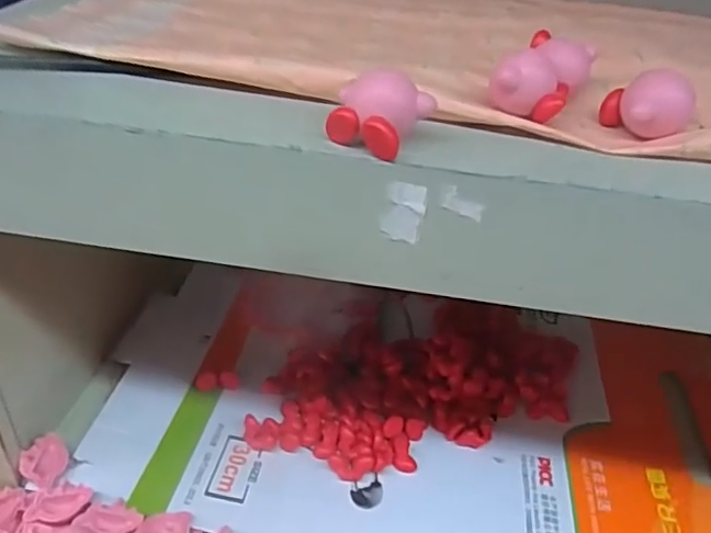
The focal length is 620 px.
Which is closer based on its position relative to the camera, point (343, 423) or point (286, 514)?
point (286, 514)

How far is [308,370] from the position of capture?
0.485 metres

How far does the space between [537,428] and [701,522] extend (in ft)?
0.394

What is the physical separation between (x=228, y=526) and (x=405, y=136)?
274 mm

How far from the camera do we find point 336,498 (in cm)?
41.3

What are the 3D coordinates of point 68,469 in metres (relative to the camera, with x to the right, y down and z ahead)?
(-0.186, 0.132, 0.402)

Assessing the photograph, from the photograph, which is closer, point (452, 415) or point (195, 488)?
point (195, 488)

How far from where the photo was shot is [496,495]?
0.425 m

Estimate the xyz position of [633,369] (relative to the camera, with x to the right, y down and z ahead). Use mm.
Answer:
(239, 88, 532)

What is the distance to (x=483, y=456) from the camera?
45.0 centimetres

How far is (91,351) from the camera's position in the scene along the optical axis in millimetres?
480

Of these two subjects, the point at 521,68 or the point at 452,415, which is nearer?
the point at 521,68

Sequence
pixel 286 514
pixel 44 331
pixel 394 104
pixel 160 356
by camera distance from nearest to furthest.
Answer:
pixel 394 104
pixel 286 514
pixel 44 331
pixel 160 356

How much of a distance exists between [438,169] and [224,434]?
29.1 centimetres

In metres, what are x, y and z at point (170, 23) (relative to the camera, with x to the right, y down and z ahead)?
(-0.100, -0.132, 0.336)

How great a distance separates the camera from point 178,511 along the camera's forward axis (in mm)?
393

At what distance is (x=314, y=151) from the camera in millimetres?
239

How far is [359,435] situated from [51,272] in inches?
9.69

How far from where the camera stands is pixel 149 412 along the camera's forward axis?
452 millimetres

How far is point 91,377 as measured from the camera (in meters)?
0.479

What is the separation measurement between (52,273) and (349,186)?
0.289 m

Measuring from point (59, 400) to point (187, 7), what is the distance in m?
0.294

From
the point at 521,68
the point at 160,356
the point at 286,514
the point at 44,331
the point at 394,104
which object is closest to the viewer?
the point at 394,104
